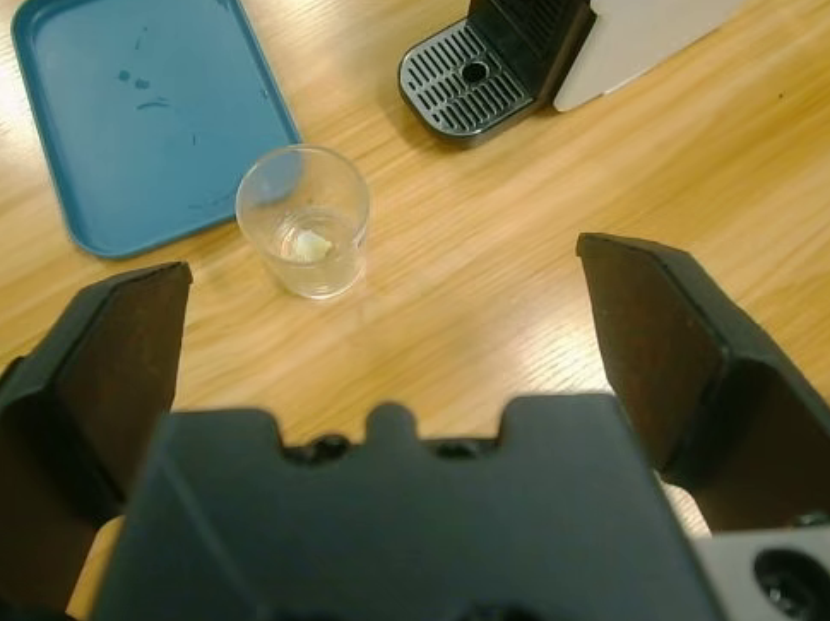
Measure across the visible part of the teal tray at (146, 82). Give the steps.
Physical size ≈ 17.3 cm
Opposite edges: (42, 139), (265, 58)
Apparent size = √((265 − 42)² + (139 − 58)²) = 237 px
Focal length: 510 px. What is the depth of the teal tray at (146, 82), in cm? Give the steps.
Distance = focal length × physical size ÷ apparent size = 510 × 17.3 ÷ 237 = 37.2 cm
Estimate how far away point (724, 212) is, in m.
0.366
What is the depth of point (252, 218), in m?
0.303
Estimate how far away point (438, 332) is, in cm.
34.3
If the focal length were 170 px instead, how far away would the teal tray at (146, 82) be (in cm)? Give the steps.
Distance = focal length × physical size ÷ apparent size = 170 × 17.3 ÷ 237 = 12.4 cm
